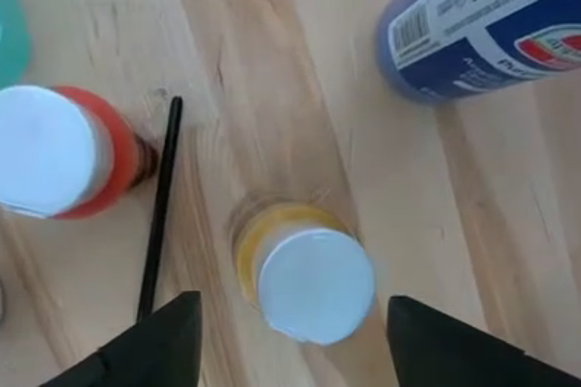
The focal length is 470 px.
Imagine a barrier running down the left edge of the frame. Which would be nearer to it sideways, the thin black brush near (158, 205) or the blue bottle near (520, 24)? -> the thin black brush
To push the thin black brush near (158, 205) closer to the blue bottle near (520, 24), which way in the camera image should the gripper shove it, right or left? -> right
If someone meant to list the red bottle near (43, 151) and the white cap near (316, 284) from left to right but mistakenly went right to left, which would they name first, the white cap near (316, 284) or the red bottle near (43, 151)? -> the white cap
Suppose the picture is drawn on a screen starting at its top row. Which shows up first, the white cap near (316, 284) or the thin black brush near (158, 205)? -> the thin black brush
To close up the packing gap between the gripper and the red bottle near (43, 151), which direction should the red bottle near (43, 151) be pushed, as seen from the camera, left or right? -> right
